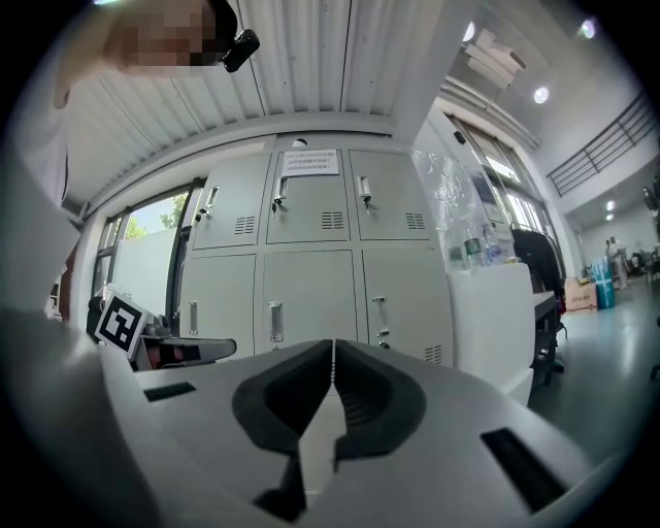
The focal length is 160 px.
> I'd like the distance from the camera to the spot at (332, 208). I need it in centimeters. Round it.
50 cm or so.
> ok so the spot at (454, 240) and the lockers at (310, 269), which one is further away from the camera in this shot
The more distant is the spot at (454, 240).
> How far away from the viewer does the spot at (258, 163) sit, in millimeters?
It's 539 mm away.
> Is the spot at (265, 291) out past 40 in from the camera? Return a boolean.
False
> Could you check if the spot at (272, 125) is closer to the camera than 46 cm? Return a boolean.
False
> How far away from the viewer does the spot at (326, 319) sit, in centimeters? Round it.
Roughly 41 cm.
